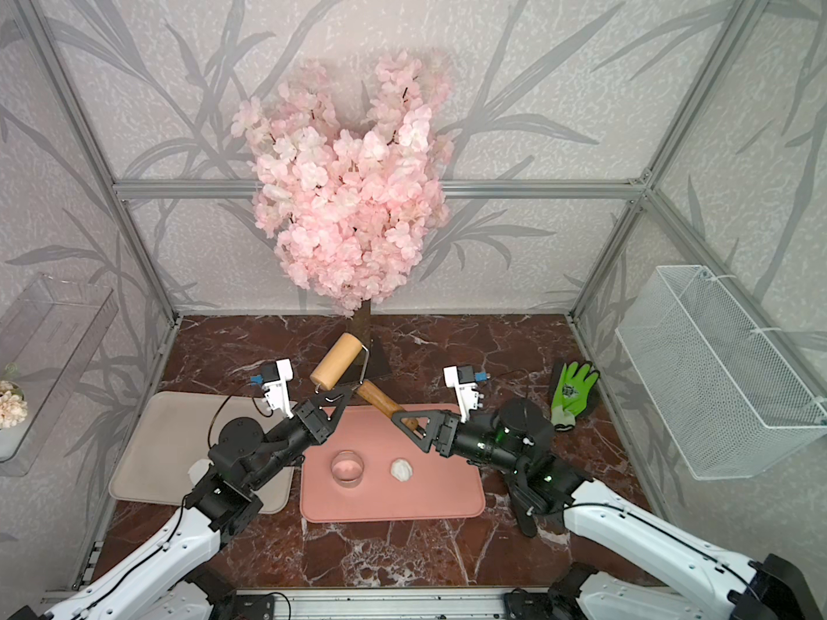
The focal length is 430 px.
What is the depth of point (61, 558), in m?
0.825
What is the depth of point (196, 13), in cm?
73.4
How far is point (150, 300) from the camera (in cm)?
117.7
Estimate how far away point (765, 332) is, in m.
0.679
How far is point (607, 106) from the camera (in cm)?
85.3
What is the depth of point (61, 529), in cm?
82.6
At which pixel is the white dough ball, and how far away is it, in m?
(401, 470), 0.899 m
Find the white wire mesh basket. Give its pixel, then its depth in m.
(733, 411), 0.625 m
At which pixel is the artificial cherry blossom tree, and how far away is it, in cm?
(349, 208), 64.4 cm
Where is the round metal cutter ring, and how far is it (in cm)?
(347, 466), 93.7 cm
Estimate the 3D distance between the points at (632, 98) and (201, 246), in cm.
99.9
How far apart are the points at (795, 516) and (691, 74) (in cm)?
79.2
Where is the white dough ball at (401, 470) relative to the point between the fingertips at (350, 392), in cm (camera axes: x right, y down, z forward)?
10.5, 18.5, 20.8
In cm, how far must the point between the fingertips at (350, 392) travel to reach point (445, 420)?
15.6
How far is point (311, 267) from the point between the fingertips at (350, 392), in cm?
21.3
